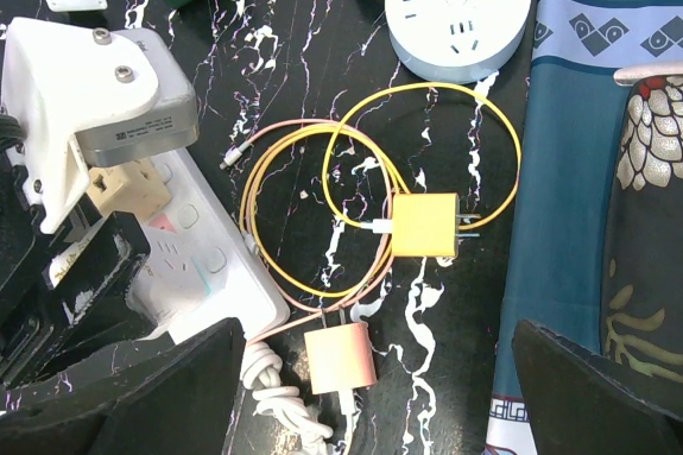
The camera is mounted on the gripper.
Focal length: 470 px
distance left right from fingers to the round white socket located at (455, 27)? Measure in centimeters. 5 centimeters right
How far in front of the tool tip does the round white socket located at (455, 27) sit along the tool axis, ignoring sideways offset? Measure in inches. 10 inches
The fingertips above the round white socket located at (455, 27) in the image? no
